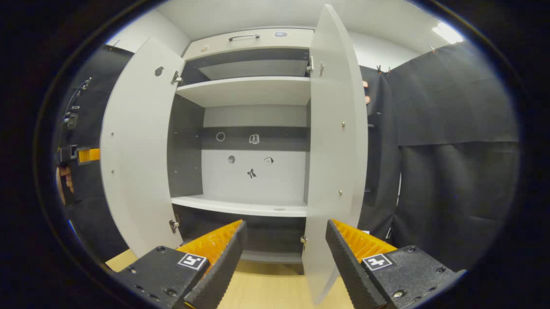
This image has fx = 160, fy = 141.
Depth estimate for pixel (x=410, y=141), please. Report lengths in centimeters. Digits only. 78
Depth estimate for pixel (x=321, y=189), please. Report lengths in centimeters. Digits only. 30
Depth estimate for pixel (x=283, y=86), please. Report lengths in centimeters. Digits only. 48
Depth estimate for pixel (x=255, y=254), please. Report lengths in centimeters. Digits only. 48
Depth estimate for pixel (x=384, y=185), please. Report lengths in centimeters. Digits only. 90
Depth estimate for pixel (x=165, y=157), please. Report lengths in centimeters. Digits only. 44
